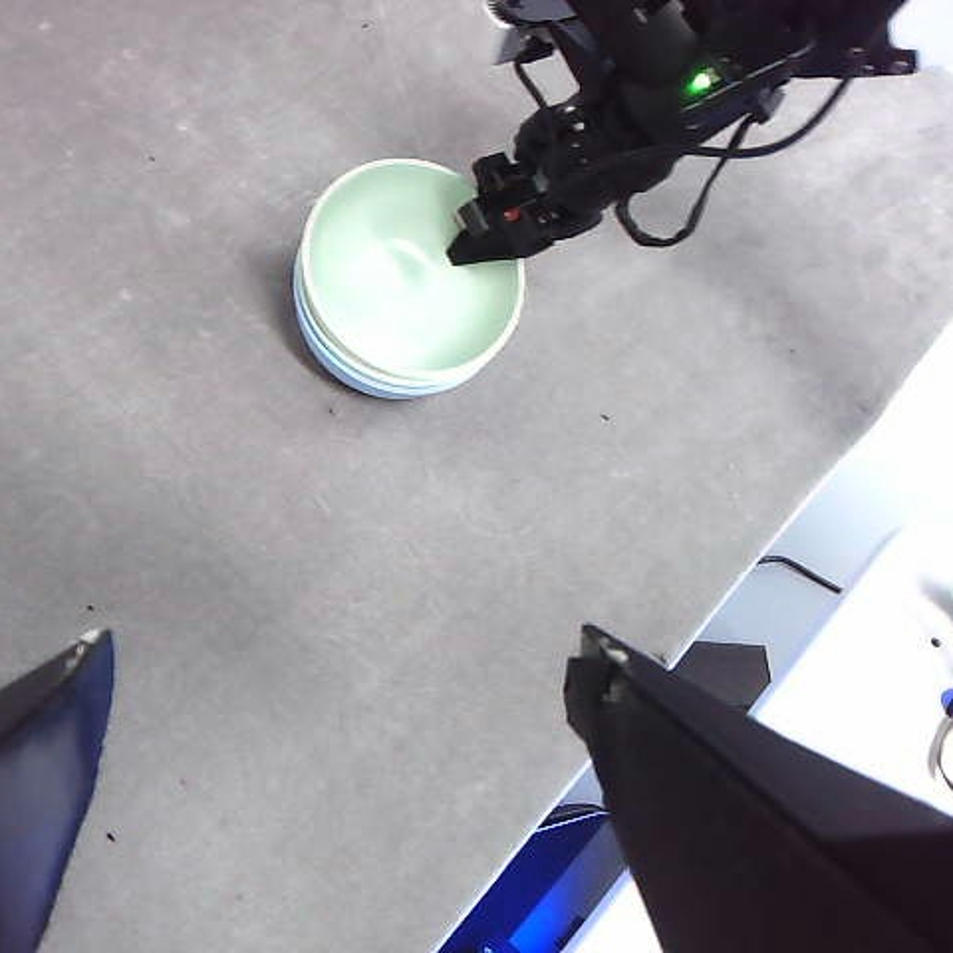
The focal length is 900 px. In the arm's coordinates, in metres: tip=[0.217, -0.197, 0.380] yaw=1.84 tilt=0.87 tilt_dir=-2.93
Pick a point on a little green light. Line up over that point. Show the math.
Little green light: at (703, 82)
Going straight down, the gripper lands at: (297, 893)
Gap right in the picture ≈ 0.177 m
Gap up in the picture ≈ 0.322 m
Picture right, in the arm's axes = (cos(yaw), sin(yaw)) = (cos(1.84), sin(1.84)) = (-0.266, 0.964)
Picture up, in the arm's axes = (-sin(yaw), cos(yaw)) = (-0.964, -0.266)
Move = gap right × picture right + gap up × picture up = 0.177 × (-0.266, 0.964) + 0.322 × (-0.964, -0.266) = (-0.357, 0.085) m
Goal = tip + move = (0.217, -0.197) + (-0.357, 0.085) = (-0.140, -0.112) m
Length of the move = √((-0.357)² + 0.085²) = 0.367 m
Lined up before the move (within 0.02 m)? 0.367 ≥ 0.02, so no
